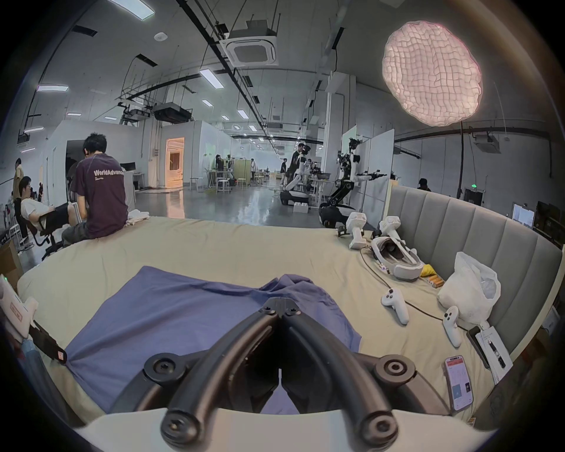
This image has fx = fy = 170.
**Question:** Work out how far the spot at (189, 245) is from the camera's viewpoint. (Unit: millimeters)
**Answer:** 673 mm.

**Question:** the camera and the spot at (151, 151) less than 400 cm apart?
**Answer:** No.

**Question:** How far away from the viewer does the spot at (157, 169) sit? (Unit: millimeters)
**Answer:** 5758 mm.

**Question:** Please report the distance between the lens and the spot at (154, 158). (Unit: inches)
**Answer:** 214.1 in.

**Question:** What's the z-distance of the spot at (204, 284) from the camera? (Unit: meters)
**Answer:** 0.444 m.

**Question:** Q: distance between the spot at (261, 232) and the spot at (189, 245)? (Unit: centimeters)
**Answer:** 39.4 cm.

